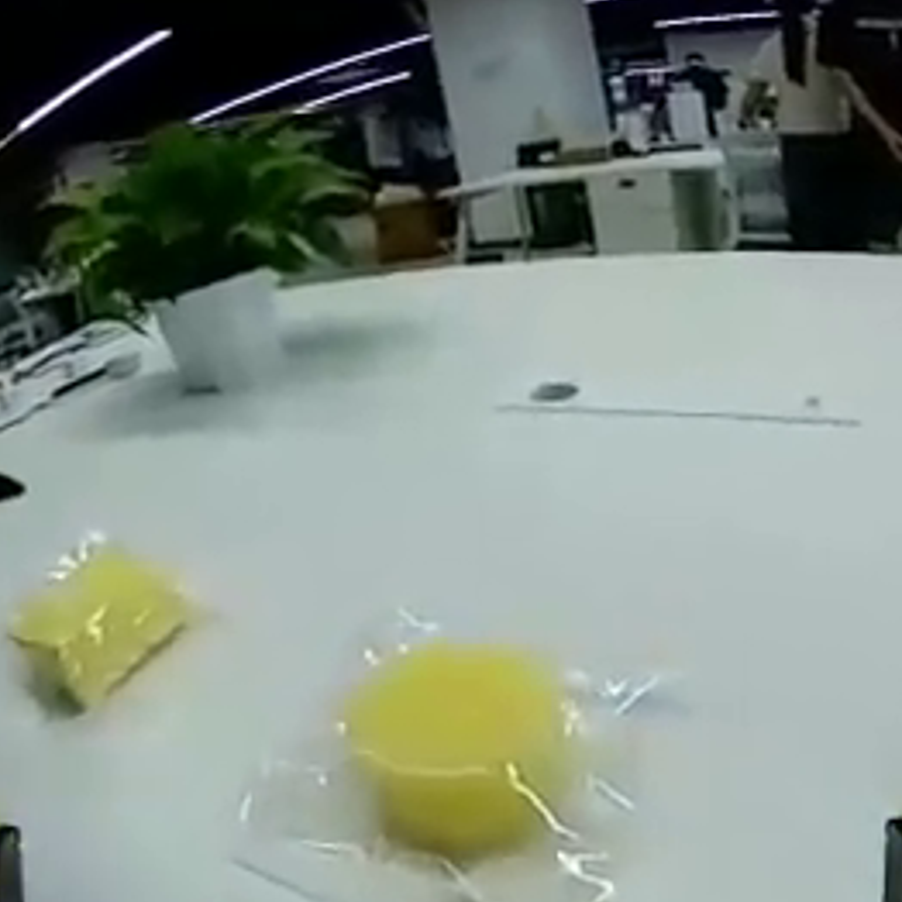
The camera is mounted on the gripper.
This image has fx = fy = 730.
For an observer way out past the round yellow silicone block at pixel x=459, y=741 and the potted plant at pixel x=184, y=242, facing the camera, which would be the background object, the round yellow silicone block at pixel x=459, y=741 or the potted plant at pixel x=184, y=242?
The round yellow silicone block.
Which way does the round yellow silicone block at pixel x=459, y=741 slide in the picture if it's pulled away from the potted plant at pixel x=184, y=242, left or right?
Right.
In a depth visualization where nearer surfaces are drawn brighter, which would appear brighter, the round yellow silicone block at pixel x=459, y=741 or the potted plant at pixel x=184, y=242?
The round yellow silicone block.
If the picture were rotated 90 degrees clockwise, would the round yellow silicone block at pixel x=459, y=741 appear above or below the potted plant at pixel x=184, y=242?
Below.
